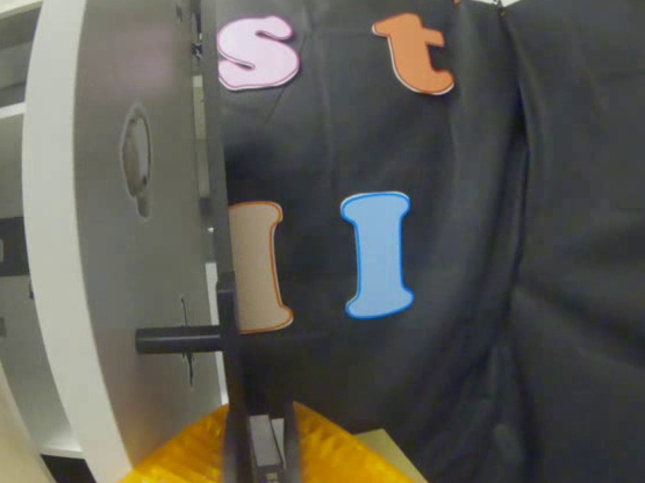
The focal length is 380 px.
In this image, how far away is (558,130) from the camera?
0.705 metres

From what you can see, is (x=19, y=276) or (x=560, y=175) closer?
(x=19, y=276)

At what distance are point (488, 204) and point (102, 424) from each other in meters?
0.818

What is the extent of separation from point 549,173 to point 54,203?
899mm

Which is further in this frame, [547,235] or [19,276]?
[547,235]

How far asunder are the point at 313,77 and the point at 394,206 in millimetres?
339

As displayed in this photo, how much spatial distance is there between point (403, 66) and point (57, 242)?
32.98 inches

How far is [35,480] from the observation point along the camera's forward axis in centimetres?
24.2

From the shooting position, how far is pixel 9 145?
32.0 centimetres

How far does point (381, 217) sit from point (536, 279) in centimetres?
40.1

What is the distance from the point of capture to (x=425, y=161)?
75.2 centimetres

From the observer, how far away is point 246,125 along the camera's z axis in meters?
0.672

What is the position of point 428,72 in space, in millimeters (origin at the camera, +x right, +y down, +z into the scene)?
(257, -434, 756)

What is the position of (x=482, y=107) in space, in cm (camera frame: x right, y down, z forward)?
(39.0, -35.5, 77.8)

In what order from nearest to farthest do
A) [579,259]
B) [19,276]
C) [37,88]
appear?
1. [37,88]
2. [19,276]
3. [579,259]

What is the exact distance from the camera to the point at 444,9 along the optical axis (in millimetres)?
795

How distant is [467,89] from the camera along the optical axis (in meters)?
0.779

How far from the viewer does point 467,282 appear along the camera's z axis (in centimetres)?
76.2

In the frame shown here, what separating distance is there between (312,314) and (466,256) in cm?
35.6

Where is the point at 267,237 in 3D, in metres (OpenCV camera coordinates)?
(-0.098, -0.008, 0.670)

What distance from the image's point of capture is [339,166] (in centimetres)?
70.6

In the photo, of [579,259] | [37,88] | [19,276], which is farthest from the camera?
[579,259]

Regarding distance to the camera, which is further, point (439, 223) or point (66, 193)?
point (439, 223)
